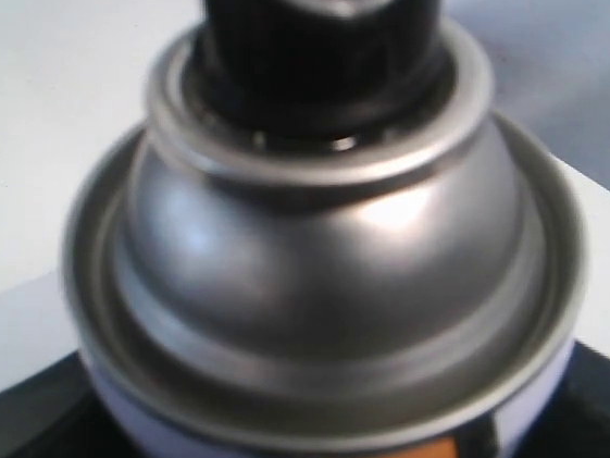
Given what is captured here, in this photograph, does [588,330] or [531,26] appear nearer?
[588,330]

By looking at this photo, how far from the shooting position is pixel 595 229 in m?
0.368

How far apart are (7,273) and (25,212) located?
0.181 feet

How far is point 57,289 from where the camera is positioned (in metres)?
0.344

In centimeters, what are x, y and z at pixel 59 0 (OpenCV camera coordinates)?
(-29.0, -27.0, 63.4)

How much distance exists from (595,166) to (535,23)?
0.582 ft

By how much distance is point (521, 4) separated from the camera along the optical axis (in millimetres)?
575

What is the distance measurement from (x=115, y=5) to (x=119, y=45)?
0.323 feet

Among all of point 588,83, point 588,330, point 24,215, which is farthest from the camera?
point 588,83

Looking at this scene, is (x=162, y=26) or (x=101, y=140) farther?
(x=162, y=26)

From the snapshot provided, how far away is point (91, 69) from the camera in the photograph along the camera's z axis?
52.5 cm

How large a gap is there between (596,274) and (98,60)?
0.480m

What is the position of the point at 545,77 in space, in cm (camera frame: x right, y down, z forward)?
(27.3, -17.2, 59.8)

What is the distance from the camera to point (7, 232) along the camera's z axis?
378 millimetres

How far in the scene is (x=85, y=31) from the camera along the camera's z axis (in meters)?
0.579

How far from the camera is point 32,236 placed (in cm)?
37.5

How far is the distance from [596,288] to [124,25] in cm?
52.6

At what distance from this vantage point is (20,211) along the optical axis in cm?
39.1

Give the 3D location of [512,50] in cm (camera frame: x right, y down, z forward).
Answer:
(24.1, -20.7, 61.0)

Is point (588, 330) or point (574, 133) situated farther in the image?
point (574, 133)

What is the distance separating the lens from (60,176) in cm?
41.7

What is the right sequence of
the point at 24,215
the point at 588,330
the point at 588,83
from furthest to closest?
the point at 588,83 > the point at 24,215 > the point at 588,330

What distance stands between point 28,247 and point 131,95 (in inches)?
7.31
